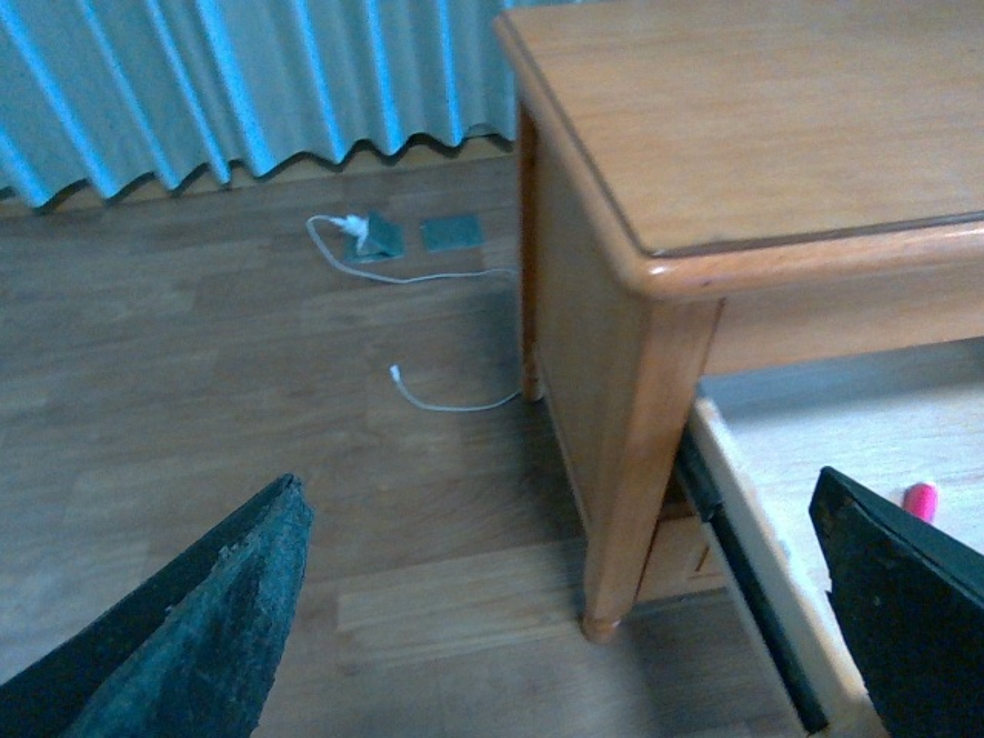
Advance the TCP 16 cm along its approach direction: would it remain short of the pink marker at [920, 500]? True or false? true
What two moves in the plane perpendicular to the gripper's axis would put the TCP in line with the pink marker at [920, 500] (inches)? right: 11 in; down: 8 in
